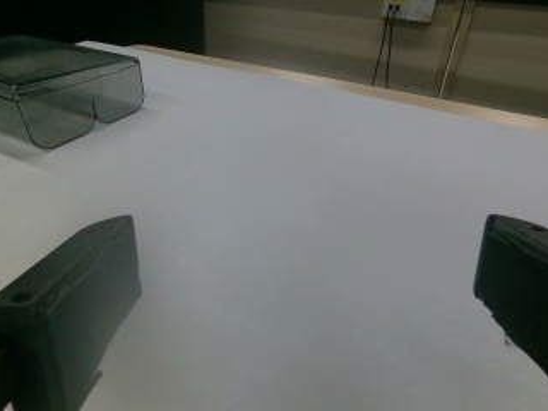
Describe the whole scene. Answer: A wide white tabletop fills most of the view, with a transparent grey plastic container at the upper left. Two dark gripper fingers come in from the left and right edges, with empty table between them. Behind the table is a beige wall with a white socket and dark cables hanging down.
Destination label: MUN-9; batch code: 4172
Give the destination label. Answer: MUN-9
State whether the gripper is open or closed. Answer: Open
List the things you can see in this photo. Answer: Clear plastic container, white tabletop, dark gripper fingers, wall socket with cables
Need the farther of the point at 444,81 and the box near 29,84 from the camera. Answer: point at 444,81
